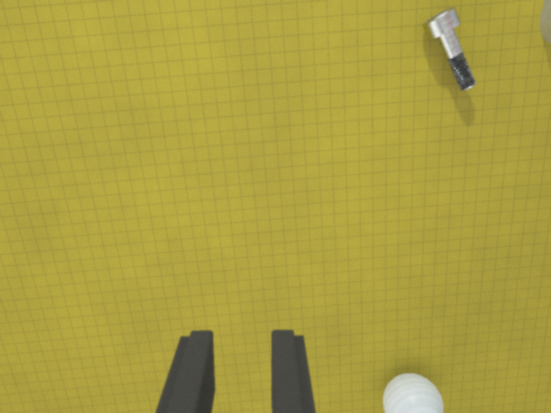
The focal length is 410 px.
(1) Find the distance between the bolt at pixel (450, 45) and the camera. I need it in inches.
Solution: 9.4in
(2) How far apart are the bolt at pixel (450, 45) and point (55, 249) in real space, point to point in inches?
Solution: 11.2in
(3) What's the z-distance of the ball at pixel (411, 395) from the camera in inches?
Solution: 11.6in
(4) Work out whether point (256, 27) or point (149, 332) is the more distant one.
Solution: point (149, 332)
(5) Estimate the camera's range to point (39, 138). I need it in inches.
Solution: 10.3in
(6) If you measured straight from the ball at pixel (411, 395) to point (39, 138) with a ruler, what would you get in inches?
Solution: 12.0in
